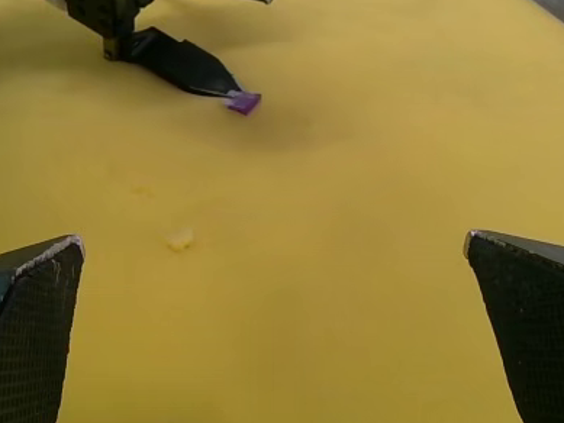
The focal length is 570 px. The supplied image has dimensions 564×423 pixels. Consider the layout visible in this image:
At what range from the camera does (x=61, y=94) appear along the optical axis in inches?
11.74

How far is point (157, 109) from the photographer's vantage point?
0.30 meters

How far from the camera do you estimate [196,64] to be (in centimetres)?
32.8

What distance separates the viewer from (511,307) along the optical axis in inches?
3.73

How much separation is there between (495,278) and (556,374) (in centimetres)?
2.1

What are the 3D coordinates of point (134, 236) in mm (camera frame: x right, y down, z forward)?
(-63, 11, 240)

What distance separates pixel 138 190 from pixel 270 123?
86 millimetres

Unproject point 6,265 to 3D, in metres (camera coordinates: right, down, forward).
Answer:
(-0.037, 0.007, 0.074)

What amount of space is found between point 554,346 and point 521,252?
0.01 meters

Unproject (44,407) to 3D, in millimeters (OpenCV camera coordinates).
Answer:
(-34, 28, 80)

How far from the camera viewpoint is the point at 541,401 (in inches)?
3.40

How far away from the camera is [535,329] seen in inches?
3.43

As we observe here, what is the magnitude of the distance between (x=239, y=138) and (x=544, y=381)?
0.748 feet

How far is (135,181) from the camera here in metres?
0.26

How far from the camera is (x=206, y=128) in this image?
29.8 centimetres

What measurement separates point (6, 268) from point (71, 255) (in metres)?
0.02

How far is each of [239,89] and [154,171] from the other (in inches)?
3.27

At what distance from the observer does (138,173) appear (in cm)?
26.6
